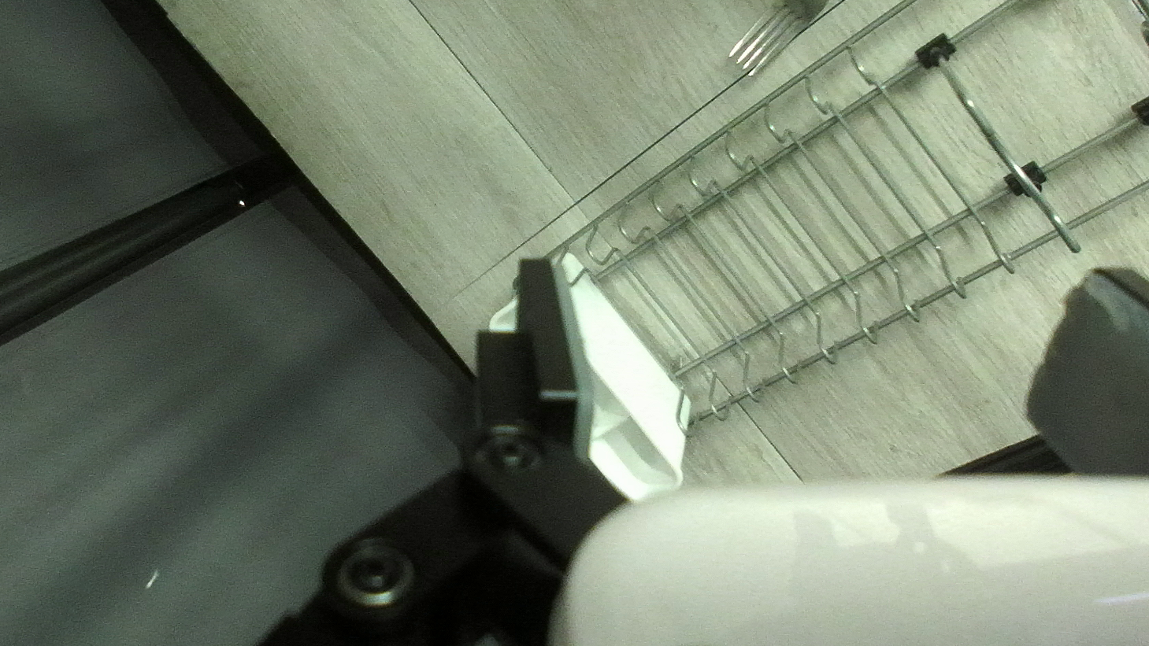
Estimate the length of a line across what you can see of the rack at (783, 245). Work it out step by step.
Physical size ≈ 16.5 cm
Edge pixels: (828, 52), (984, 275)
Size in the image = √((984 - 828)² + (275 - 52)²) = 272 px
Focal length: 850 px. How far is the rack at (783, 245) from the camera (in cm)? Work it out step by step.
Depth = focal length · physical size / size in the image = 850 · 16.5 / 272 = 51.6 cm
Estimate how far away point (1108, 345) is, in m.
0.13
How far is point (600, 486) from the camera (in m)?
0.10
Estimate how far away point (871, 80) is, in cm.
49.6
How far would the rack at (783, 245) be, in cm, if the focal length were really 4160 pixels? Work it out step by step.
Depth = focal length · physical size / size in the image = 4160 · 16.5 / 272 = 252.4 cm
